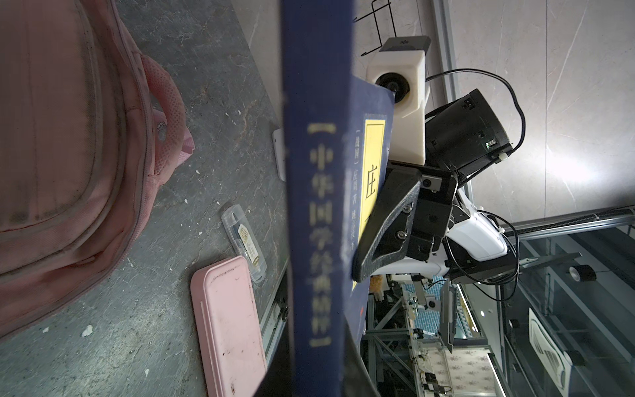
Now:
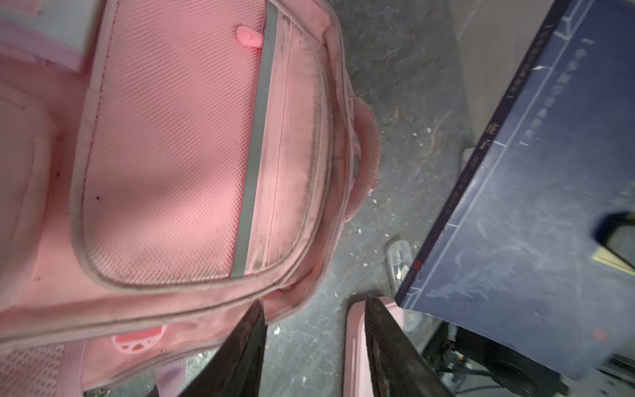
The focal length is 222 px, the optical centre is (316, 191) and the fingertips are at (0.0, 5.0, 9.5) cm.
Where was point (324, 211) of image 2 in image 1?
[126, 165]
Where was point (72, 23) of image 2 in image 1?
out of view
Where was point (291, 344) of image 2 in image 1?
[117, 340]
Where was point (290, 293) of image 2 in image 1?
[94, 264]
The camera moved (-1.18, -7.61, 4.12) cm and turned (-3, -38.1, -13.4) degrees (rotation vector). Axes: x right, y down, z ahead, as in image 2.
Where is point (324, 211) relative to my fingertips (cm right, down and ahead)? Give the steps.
Match in image 1: (126, 165)
Lens distortion: small
Corrected for the turn = (126, 165) rotated by (3, 38.1, 13.4) degrees = (314, 142)
Shift in y = 142 - 211 = -69 px
Pixels from centre = 142 - 191 = -49 px
Depth = (focal length * move down - pixels from centre * move ahead) / shift = (222 * (-7.61) - (-49) * 4.12) / (-69) = (-1689.42 - (-201.88)) / (-69) = -1487.54 / (-69) = 21.6 cm
Right of the camera = (x - centre x) * depth / focal length = (324 - 316) * 21.6 / 222 = 0.8 cm
Down from the camera = (y - centre y) * depth / focal length = (211 - 191) * 21.6 / 222 = 1.9 cm
Offset = (right, down, depth) - fingertips = (0.8, 1.9, 21.6) - (0.0, 5.0, 9.5) = (0.8, -3.1, 12.1) cm
Would closing now pinch that exact spot? no
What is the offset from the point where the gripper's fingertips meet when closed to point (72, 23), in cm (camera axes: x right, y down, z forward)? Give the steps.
Match in image 1: out of view, so can't triangulate
Depth: about 11.9 cm
Right of the camera: about -13.2 cm
Down from the camera: about -8.5 cm
Offset = (right, down, depth) - fingertips = (-13.2, -8.5, 11.9) - (0.0, 5.0, 9.5) = (-13.2, -13.5, 2.4) cm
Would closing now pinch that exact spot? no
